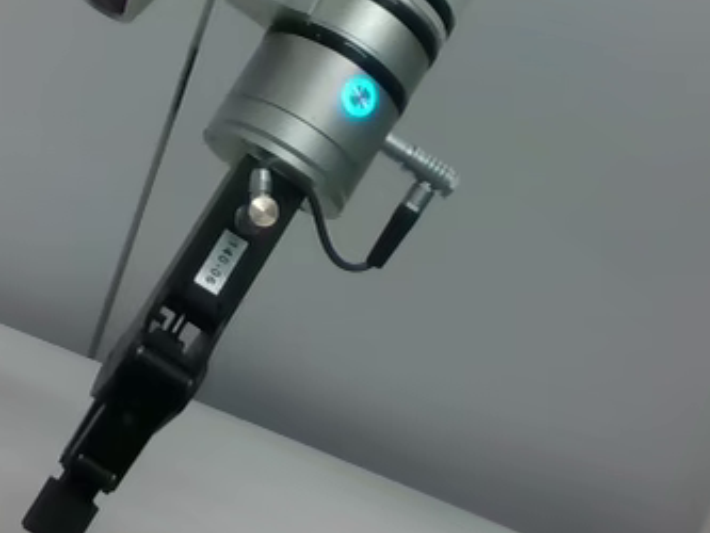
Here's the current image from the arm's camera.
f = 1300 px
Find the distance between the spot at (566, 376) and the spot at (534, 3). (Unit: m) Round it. approx. 0.22 m
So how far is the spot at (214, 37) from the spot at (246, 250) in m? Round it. approx. 0.40 m
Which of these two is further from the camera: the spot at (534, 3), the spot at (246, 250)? the spot at (534, 3)
